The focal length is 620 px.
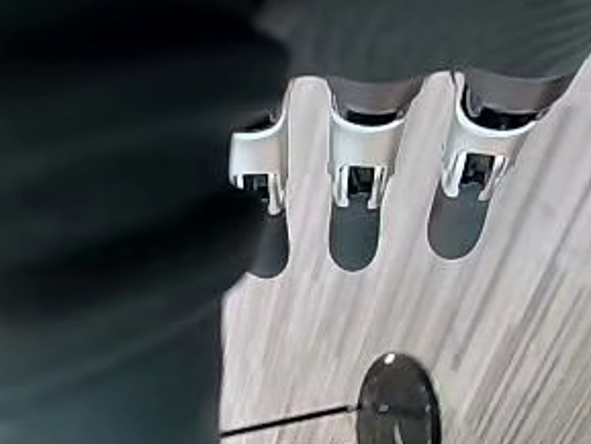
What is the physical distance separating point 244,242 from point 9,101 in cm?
3.2

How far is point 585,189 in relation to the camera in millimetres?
900

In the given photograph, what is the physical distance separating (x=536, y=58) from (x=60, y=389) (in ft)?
0.277

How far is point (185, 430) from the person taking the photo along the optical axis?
66mm

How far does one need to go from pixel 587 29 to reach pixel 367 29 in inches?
1.82

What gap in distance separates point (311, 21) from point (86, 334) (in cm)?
3.9

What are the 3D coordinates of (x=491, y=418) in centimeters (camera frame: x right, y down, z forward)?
(35.1, 34.8, 104.6)

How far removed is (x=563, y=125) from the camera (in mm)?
960

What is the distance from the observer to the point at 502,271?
1.063m

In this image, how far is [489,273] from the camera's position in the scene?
1095 millimetres

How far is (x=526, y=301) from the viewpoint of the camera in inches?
39.12

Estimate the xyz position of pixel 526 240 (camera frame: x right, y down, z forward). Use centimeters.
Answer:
(38.3, 3.2, 101.0)

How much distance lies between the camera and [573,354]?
883 mm

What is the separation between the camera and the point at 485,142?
0.143 metres

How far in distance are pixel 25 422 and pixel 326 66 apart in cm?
5.8

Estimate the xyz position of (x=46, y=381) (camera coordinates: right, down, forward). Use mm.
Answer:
(-22, 14, 54)

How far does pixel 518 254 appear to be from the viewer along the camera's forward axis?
3.360ft
